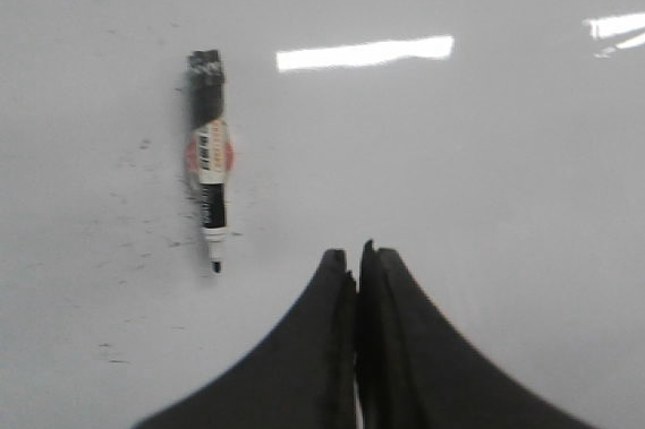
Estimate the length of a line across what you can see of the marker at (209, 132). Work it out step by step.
Actual size ≈ 12.1 cm
Endpoints: (207, 245), (212, 50)
Size in the image = √((212 − 207)² + (245 − 50)²) = 195 px
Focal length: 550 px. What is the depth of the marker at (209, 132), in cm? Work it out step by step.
Distance = focal length × actual size ÷ size in the image = 550 × 12.1 ÷ 195 = 34.1 cm
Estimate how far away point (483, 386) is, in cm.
7.0
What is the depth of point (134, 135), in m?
0.35
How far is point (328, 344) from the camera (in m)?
0.08
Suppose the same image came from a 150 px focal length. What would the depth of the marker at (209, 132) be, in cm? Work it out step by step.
Distance = focal length × actual size ÷ size in the image = 150 × 12.1 ÷ 195 = 9.3 cm
